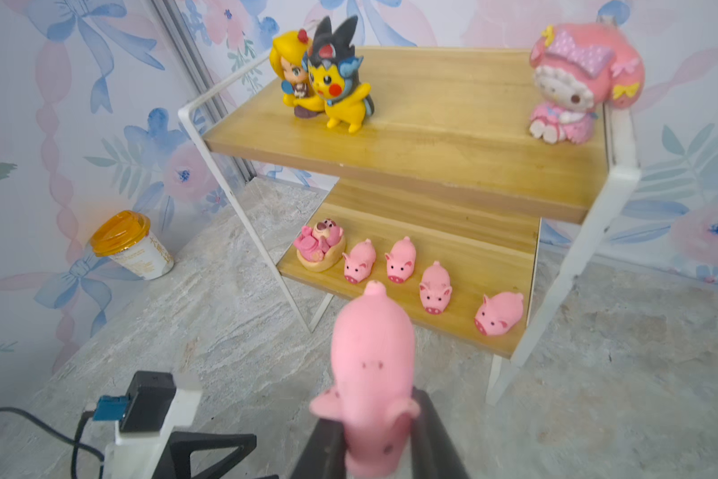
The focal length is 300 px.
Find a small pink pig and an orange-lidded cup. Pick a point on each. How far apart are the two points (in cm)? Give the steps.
Small pink pig: pixel (501, 309), depth ≈ 27.9 cm
Orange-lidded cup: pixel (124, 240), depth ≈ 53.1 cm
Difference across the image ≈ 56.6 cm
Depth difference = 53.1 − 27.9 = 25.2 cm
Straight-line distance = √(difference across the image² + depth difference²) = √(56.6² + 25.2²) = 62.0 cm
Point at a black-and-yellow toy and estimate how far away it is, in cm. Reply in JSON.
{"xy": [331, 63], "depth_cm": 19.2}
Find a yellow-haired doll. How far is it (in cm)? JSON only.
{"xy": [292, 44], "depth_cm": 21.3}
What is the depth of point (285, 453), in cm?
38.8
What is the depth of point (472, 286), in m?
0.328
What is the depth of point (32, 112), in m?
0.447
